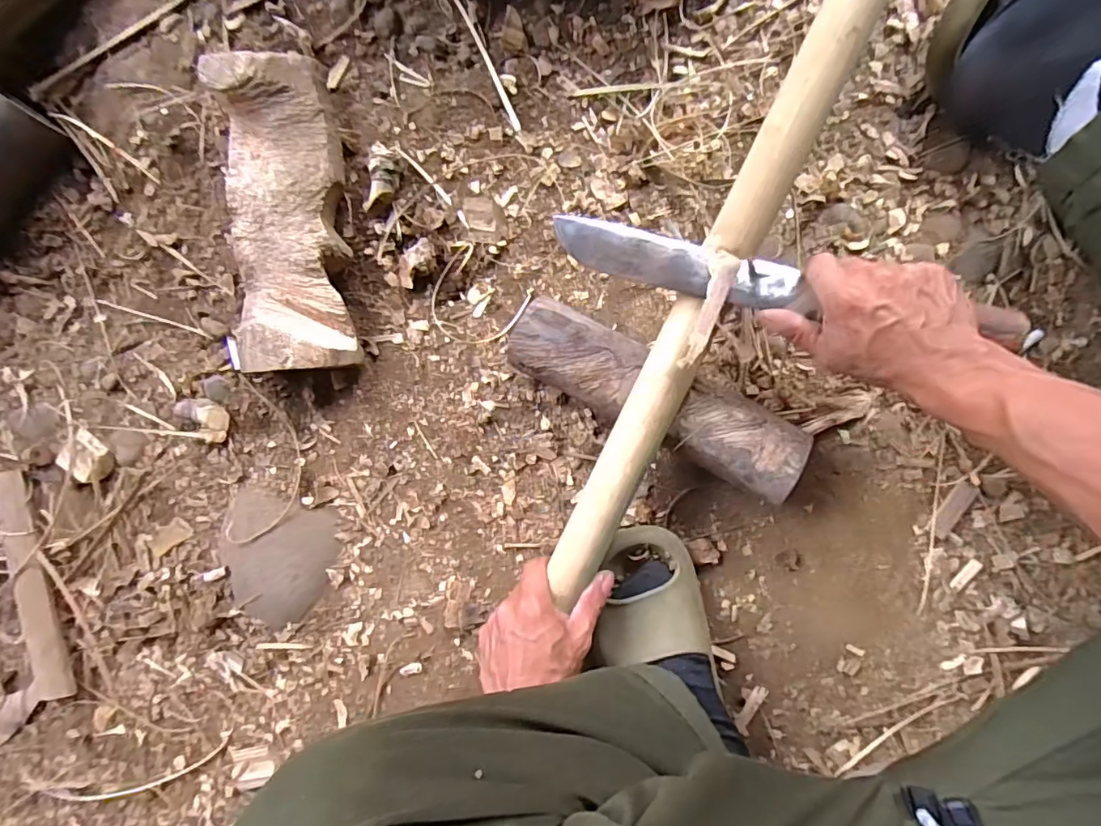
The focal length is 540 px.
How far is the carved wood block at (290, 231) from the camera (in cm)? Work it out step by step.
Edge pixels: (261, 51), (304, 370)
Real size ≈ 31.4 cm
Size in the image = √((304 - 261)² + (370 - 51)²) = 322 px
Depth = focal length · real size / size in the image = 540 · 31.4 / 322 = 52.7 cm
